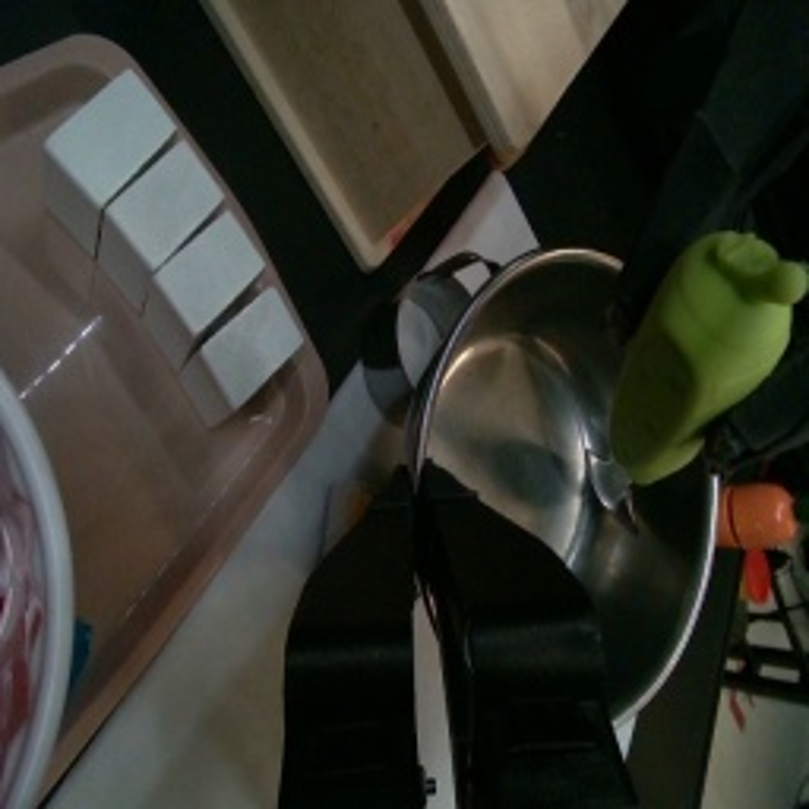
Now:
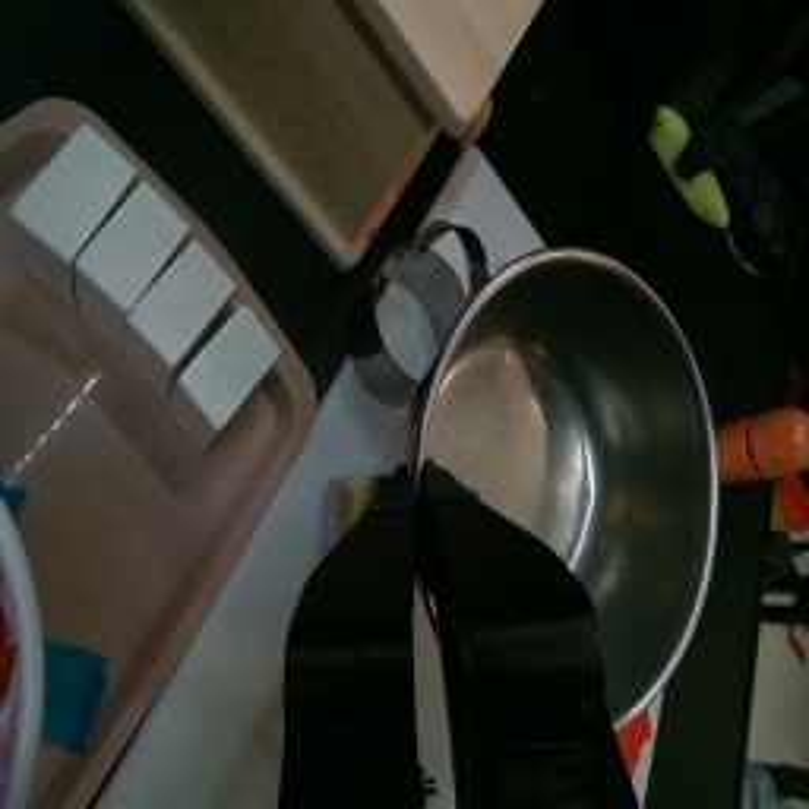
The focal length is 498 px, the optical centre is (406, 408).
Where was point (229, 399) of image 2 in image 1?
[248, 380]
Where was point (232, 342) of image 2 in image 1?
[256, 322]
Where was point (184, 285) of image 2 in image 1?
[214, 255]
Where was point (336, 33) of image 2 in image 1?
[395, 33]
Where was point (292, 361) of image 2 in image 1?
[310, 355]
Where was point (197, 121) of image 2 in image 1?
[235, 90]
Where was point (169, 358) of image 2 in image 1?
[192, 327]
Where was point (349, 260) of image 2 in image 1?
[371, 262]
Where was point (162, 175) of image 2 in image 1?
[196, 136]
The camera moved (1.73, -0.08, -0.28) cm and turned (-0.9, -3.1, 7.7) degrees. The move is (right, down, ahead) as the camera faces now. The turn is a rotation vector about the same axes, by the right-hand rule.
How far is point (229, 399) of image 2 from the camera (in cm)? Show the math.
Match in image 1: (248, 380)
Lens distortion: small
With the camera's turn undone = (248, 380) rotated by (0.9, 3.1, -7.7) degrees = (274, 392)
Parallax in x = 274 − 229 = 45 px
Pixels from centre = 274 − 406 = -132 px
Depth = (focal length × move right − pixels from centre × move ahead) / parallax = (498 × 1.73 − (-132) × (-0.28)) / 45 = (861.54 − 36.96) / 45 = 824.58 / 45 = 18.3 cm
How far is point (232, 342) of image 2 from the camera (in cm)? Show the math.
Match in image 1: (256, 322)
Lens distortion: small, but non-square pixels can throw off triangulation
Depth ≈ 17.9 cm
